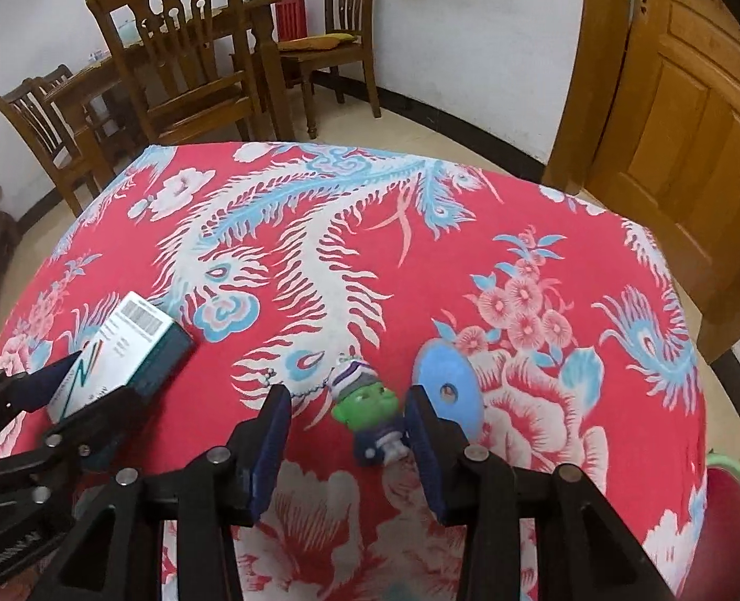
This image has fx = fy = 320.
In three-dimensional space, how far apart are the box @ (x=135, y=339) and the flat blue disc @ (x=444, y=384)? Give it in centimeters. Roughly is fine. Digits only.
14

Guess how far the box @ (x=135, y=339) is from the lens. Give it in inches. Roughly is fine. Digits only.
5

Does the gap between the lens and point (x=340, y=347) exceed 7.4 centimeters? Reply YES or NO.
YES

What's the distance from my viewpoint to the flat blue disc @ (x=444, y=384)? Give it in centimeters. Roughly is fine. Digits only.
13

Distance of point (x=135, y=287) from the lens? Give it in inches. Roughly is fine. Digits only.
7

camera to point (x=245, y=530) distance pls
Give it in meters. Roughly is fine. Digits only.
0.10

